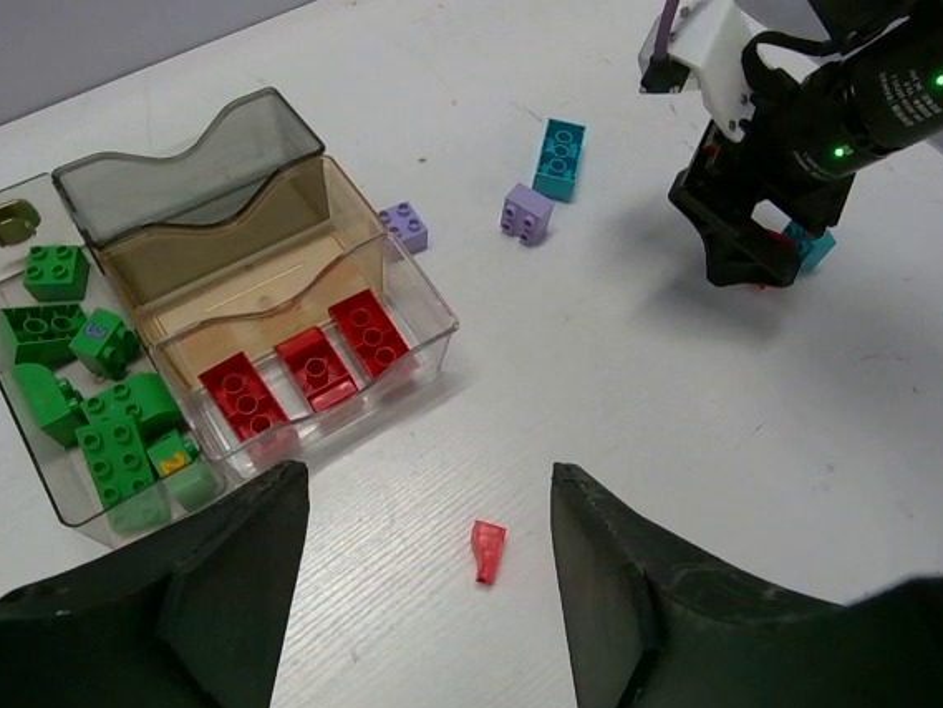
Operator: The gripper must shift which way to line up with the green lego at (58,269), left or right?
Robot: I'm going with left.
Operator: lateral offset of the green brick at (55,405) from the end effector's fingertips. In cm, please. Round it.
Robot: It comes to 23cm to the left.
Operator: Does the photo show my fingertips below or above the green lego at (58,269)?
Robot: In the photo, the fingertips are below the green lego at (58,269).
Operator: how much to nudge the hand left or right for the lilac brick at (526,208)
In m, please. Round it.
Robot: It's 0.06m to the right.
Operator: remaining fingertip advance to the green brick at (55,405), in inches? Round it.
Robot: About 6in, forward only.
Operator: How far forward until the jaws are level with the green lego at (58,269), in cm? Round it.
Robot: Around 26cm to go.
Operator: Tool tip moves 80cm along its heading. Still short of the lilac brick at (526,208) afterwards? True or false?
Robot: False.
